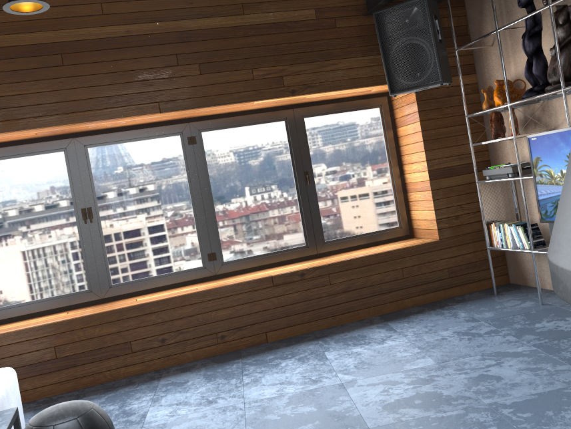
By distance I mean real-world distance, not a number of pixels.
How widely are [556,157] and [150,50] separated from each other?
10.1 ft

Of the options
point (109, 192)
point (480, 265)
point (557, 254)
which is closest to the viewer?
point (557, 254)

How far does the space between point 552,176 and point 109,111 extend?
3.24 meters

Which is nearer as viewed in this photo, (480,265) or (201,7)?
(201,7)

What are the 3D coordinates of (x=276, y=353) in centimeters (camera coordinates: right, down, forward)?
(-7, 105, 448)

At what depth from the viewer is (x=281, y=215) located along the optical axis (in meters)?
5.37

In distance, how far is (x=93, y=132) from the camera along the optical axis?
4.89 m

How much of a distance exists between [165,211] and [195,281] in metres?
0.66

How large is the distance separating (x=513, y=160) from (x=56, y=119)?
3.77 metres

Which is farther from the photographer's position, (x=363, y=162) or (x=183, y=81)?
(x=363, y=162)

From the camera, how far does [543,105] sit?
469 cm

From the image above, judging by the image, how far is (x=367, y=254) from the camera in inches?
202

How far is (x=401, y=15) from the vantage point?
15.3 ft

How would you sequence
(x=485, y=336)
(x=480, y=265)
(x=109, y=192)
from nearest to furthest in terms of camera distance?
1. (x=485, y=336)
2. (x=109, y=192)
3. (x=480, y=265)

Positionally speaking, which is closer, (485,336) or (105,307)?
(485,336)

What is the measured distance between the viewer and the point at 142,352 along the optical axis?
4.56m

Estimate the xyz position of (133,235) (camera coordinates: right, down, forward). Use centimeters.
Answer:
(-129, 18, 499)

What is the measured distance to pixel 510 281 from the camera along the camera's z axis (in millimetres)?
5493

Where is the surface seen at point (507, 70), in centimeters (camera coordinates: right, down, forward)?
(188, -122, 501)

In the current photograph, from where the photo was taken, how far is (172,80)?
182 inches

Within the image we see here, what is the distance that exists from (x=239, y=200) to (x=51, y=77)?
1.83 metres

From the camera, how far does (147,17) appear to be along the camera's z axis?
4.57 metres

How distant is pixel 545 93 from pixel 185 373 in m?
3.26
